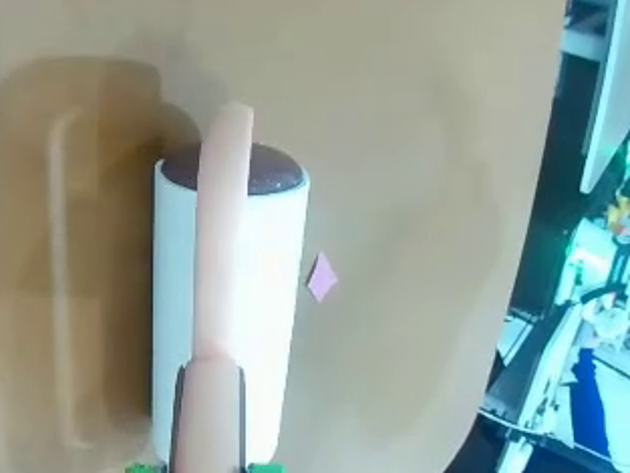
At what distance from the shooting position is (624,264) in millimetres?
1628

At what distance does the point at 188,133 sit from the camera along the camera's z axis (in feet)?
0.72

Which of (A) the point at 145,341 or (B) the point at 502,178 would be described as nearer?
(A) the point at 145,341

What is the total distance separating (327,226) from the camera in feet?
1.05

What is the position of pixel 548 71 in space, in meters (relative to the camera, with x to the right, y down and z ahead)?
(0.202, -0.142, 0.598)

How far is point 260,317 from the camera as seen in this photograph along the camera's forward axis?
7.89 inches

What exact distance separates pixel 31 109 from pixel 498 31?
0.36 m

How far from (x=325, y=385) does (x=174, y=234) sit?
0.21 metres

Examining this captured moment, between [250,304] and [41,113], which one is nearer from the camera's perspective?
[41,113]

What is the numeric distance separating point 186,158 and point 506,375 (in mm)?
1826

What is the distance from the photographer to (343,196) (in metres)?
0.32

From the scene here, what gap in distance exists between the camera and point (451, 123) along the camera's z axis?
16.66 inches

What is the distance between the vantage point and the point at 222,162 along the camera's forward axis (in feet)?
0.56

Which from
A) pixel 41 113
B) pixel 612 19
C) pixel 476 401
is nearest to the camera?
pixel 41 113

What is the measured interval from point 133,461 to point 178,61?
138mm

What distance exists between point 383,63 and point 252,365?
0.559ft

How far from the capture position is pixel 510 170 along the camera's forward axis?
1.878ft

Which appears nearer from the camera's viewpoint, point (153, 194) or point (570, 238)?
point (153, 194)

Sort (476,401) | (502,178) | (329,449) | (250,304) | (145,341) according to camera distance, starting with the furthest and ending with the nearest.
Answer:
1. (476,401)
2. (502,178)
3. (329,449)
4. (145,341)
5. (250,304)

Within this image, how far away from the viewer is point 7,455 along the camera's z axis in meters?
0.19

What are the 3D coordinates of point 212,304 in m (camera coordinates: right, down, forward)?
(-0.024, 0.016, 0.171)

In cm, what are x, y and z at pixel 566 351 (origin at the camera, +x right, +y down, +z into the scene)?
(72.6, 30.9, 199.4)

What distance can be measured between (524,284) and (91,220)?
5.401 feet
